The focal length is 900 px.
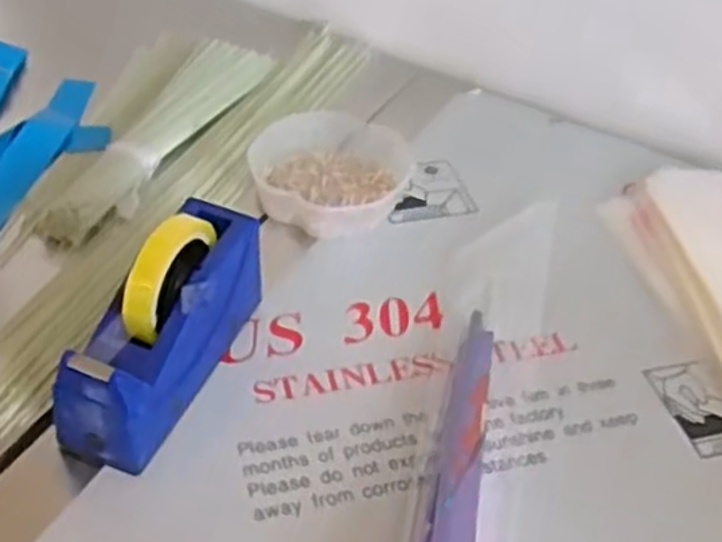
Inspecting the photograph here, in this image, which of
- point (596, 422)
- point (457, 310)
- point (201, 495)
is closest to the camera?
point (201, 495)

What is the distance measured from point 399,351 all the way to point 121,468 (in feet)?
0.806

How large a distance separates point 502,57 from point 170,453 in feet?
2.123

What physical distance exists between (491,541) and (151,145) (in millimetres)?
502

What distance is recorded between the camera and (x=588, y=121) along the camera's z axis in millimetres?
1045

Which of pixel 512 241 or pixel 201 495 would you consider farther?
pixel 512 241

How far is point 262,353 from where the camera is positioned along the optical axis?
28.99 inches

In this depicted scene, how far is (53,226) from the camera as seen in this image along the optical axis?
79.5 cm

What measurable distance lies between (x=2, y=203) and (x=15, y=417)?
26.3 centimetres

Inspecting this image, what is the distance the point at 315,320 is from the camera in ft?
2.515

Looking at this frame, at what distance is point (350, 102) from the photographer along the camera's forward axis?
102.8 cm

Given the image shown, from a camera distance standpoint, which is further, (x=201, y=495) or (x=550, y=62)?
(x=550, y=62)

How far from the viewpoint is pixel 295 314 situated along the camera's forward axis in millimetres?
768

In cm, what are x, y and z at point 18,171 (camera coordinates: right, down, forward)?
(-33.5, -9.7, 86.4)

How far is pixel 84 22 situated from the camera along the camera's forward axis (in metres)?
1.576

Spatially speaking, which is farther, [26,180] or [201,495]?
[26,180]

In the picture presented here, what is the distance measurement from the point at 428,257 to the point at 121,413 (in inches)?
13.34

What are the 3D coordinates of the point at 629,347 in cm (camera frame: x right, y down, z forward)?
(22.9, 6.5, 77.5)

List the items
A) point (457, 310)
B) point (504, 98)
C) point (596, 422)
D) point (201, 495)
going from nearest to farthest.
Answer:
point (201, 495) < point (596, 422) < point (457, 310) < point (504, 98)

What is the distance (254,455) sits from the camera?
0.664m

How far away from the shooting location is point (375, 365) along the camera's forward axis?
73.8 cm

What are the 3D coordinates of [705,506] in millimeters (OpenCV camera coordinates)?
(249, 170, 664)

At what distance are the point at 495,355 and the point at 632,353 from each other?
0.391 ft
